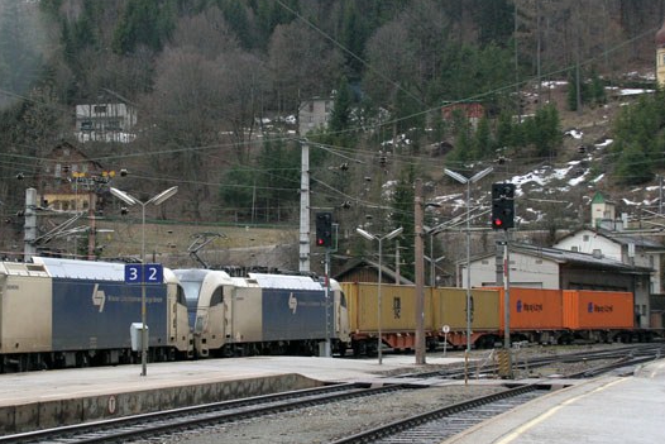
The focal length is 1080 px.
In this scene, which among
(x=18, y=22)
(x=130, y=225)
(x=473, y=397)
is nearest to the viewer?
(x=473, y=397)

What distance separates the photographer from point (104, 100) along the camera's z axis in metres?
68.2

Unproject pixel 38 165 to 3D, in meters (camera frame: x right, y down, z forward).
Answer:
(-14.73, -2.85, 53.63)

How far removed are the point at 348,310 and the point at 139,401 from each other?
26929 mm

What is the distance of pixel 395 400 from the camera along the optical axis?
2345cm

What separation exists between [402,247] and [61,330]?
49.9m

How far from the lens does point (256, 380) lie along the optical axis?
2566 centimetres

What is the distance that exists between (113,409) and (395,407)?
5.53 m

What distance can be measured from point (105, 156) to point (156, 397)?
41.6 metres

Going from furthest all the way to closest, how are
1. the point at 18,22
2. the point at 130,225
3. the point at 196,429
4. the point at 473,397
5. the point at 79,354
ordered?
the point at 18,22 > the point at 130,225 > the point at 79,354 > the point at 473,397 > the point at 196,429

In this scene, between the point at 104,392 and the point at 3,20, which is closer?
the point at 104,392

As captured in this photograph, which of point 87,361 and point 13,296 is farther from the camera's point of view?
point 87,361

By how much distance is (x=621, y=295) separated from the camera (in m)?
72.4

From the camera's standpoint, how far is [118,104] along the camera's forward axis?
67.5 m

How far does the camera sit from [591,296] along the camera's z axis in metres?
66.3

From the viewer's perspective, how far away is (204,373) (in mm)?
27362

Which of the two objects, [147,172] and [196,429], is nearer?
[196,429]

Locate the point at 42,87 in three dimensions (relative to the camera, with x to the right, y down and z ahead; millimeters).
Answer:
(-17520, -8097, 64659)

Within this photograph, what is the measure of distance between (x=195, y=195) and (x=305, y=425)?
4925 centimetres

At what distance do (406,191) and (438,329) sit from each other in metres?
25.1

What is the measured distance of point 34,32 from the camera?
7096 cm

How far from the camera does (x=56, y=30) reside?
78.4m

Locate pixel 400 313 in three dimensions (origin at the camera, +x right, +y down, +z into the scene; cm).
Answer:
(308, 416, 4968)
